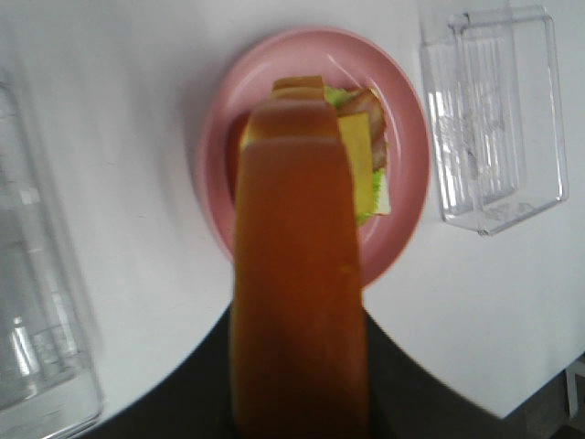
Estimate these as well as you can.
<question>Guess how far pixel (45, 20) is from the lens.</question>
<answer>around 26.8 cm</answer>
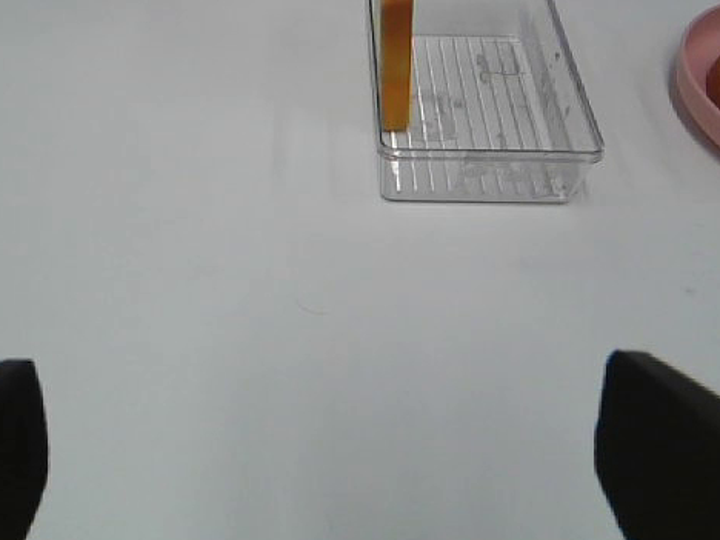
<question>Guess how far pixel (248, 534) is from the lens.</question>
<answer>around 35.0 cm</answer>
